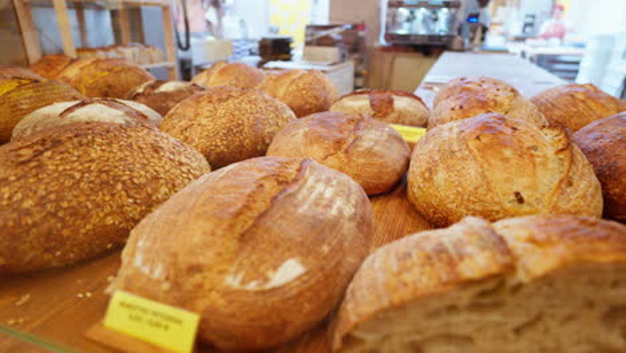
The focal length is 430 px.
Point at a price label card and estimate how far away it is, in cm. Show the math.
Position in the image: (409, 133)
Edge pixels: (391, 126), (423, 135)
Apparent size = √((423 - 391)² + (135 - 126)²) = 33 px
True size ≈ 6.0 cm
Depth = focal length × true size / apparent size = 430 × 6.0 / 33 = 78.2 cm
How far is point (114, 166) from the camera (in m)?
0.517
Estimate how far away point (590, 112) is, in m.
0.766
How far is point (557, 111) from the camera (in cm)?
79.8
